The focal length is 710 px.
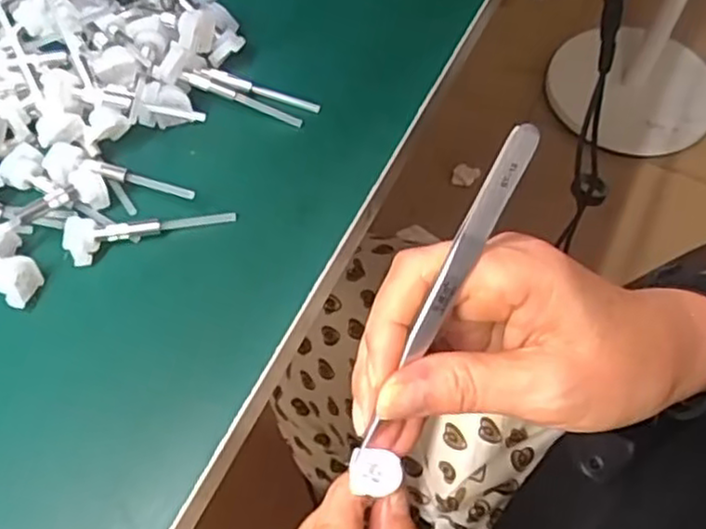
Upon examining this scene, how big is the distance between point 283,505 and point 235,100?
0.420 meters

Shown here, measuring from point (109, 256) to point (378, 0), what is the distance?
0.189m

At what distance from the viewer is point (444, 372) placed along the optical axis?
241 mm

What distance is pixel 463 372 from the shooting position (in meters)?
0.241

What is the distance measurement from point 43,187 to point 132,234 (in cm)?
4.8

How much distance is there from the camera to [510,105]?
119.4cm

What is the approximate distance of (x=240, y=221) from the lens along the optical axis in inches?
11.82

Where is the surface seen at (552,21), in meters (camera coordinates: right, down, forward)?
(0.381, -0.464, 1.352)

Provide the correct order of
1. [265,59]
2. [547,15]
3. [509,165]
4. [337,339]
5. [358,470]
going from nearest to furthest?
[509,165]
[358,470]
[265,59]
[337,339]
[547,15]

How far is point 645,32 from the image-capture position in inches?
47.26

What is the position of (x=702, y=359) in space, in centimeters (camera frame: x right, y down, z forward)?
(13.1, 3.6, 26.6)

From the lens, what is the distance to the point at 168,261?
290 millimetres

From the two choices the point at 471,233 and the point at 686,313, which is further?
the point at 686,313

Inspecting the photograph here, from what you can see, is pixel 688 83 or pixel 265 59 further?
pixel 688 83

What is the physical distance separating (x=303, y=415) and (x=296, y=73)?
0.340 meters

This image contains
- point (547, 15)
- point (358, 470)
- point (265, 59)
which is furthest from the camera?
point (547, 15)

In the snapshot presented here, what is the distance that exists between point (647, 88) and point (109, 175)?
1083mm

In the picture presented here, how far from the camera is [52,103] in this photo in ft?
0.981

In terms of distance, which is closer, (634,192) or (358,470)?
(358,470)

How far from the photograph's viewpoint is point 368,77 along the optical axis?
0.334m

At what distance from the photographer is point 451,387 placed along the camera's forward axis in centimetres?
24.1

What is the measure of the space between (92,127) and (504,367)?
199 millimetres

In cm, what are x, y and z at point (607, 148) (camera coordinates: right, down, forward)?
(41.3, -18.7, 114.6)
